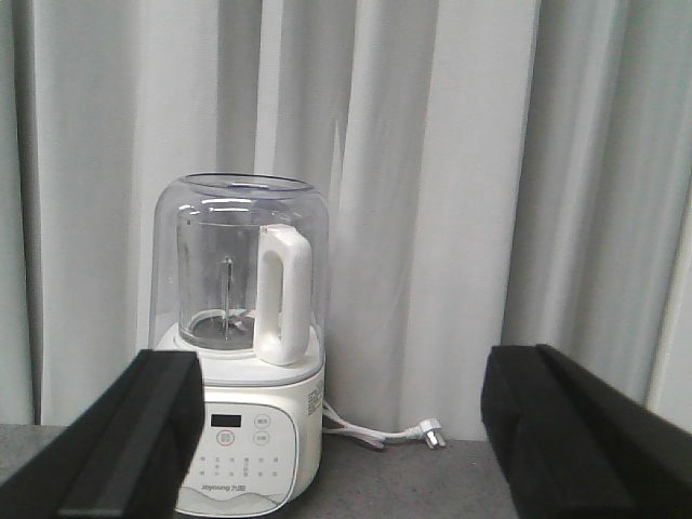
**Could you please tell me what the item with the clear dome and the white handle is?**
It is a countertop blender.

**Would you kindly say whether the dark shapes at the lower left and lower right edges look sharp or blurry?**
They look blurry.

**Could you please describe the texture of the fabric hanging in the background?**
It hangs in soft vertical folds.

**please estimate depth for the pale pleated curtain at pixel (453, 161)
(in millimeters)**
roughly 723 millimetres

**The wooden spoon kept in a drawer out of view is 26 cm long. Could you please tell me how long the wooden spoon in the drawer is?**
26 cm

